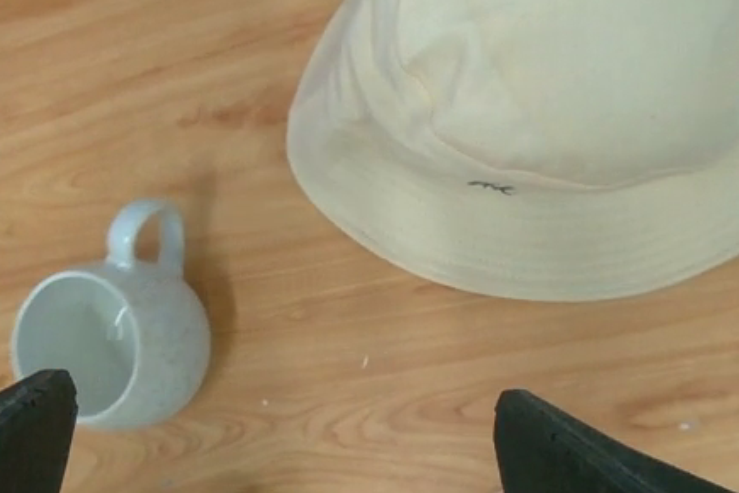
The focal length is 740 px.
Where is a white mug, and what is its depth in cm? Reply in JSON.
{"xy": [114, 337], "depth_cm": 39.3}
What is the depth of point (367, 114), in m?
0.337
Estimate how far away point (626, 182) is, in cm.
28.6
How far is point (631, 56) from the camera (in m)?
0.259
